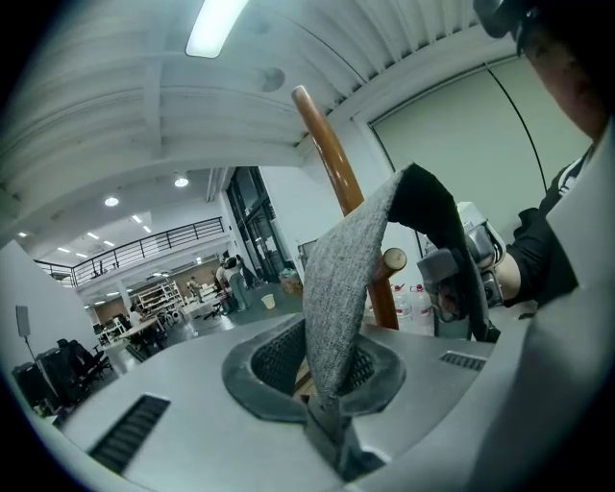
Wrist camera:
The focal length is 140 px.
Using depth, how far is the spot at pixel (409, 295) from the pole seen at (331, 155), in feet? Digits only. 6.4
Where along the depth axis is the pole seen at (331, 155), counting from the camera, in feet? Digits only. 0.6
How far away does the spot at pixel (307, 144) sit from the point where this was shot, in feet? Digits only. 6.6
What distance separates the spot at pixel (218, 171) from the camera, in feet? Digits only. 14.4
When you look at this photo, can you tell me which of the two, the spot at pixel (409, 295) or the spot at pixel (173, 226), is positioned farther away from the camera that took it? spot at pixel (173, 226)
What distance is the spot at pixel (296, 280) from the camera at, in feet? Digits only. 10.9
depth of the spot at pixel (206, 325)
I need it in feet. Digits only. 9.6
